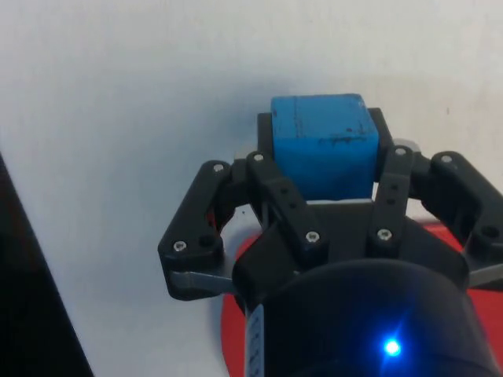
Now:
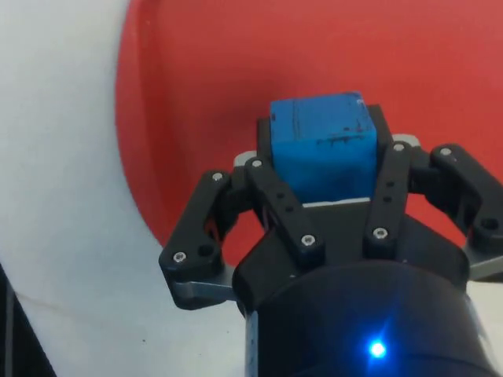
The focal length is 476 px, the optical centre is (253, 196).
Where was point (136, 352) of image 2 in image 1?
out of view
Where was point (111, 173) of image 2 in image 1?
[202, 348]
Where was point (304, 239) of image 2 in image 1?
moved
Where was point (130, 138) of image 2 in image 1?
[227, 338]
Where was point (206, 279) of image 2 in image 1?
moved
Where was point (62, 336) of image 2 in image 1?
out of view
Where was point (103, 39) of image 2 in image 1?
hidden
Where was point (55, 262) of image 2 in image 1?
out of view
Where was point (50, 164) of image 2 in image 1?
[155, 343]
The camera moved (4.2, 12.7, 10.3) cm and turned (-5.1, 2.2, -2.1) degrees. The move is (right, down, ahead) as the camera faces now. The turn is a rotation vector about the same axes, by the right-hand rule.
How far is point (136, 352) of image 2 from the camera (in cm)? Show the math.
Same point in image 1: out of view, so can't triangulate
Estimated depth ≈ 55.0 cm
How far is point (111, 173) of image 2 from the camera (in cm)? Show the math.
Same point in image 1: (202, 348)
Lens distortion: small
Corrected for the turn = (202, 348) rotated by (5.1, -2.2, 2.1) degrees = (180, 301)
Disparity in y = 301 - 173 = 128 px
Pixels from centre = 301 - 196 = 105 px
Depth = (focal length * move down - pixels from centre * move ahead) / disparity = (476 * 12.7 - 105 * 10.3) / 128 = (6045.2 - 1081.5) / 128 = 4963.7 / 128 = 38.8 cm
